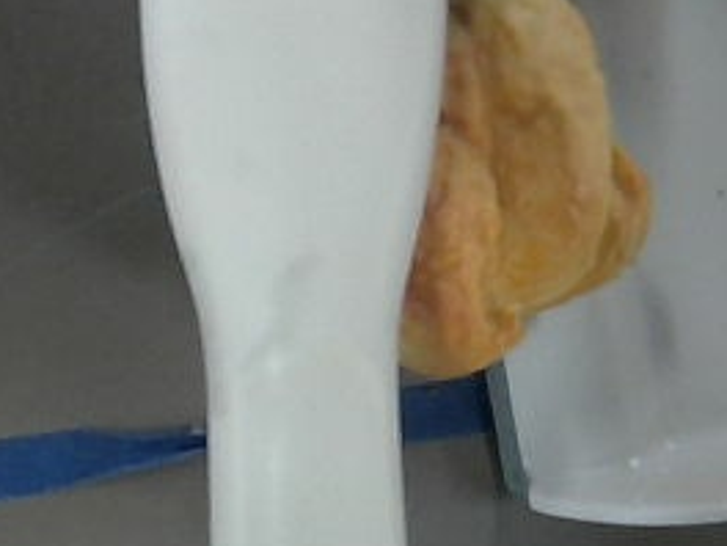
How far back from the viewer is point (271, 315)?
14.9cm

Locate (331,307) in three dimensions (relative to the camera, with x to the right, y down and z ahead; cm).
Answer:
(-0.4, 0.4, 15.0)

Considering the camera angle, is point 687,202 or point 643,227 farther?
point 687,202

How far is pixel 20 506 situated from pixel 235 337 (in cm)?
7.4

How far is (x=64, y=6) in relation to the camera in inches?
8.42

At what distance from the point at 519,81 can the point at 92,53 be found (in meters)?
0.070

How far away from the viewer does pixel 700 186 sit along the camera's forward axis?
0.243m

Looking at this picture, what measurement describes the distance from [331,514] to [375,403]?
1.4cm

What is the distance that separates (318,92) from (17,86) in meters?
0.078

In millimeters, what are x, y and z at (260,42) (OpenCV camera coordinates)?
(-12, -27, 154)

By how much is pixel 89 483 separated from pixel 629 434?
3.82 inches

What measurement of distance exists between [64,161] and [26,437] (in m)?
0.046

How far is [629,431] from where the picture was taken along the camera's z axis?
235 mm

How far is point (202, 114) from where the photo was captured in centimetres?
15.5

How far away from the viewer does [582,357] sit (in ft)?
0.766

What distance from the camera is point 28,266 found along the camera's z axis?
20.8 cm

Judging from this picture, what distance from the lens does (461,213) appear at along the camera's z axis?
0.192m

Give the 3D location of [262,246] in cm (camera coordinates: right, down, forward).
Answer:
(-1.2, -0.3, 15.1)

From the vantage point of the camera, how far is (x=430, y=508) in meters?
0.224
